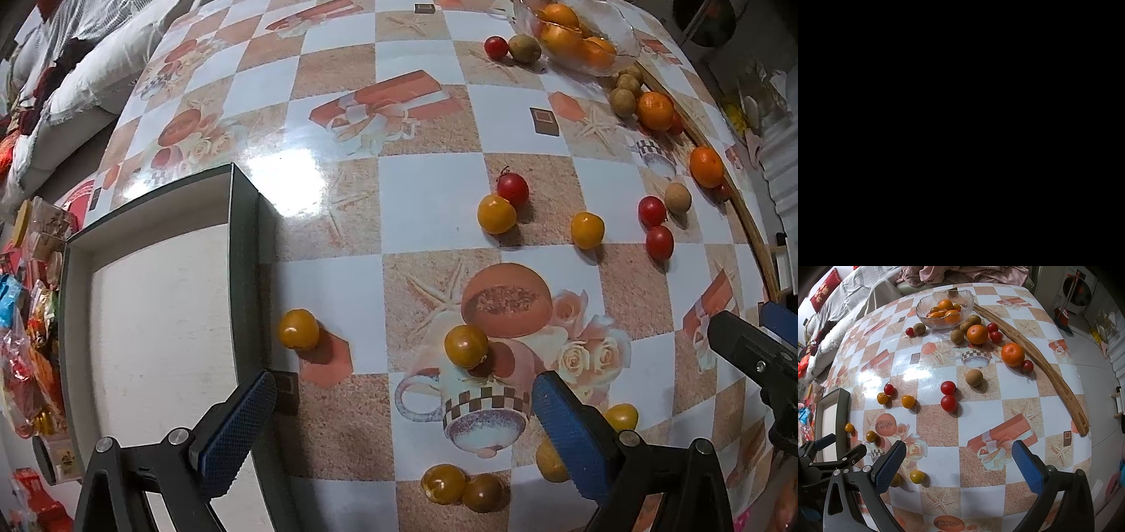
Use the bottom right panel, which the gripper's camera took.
Q: Could you tell me the width of the brown fruit @ (x=974, y=377), in mm? Answer in JSON.
A: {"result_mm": 26}
Q: How far is it from the long wooden stick @ (x=1039, y=356) over to the brown fruit @ (x=974, y=377), in mm? Answer in JSON.
A: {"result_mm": 129}
Q: i need the depth for the long wooden stick @ (x=1039, y=356)
In mm, please. Answer in JSON.
A: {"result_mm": 175}
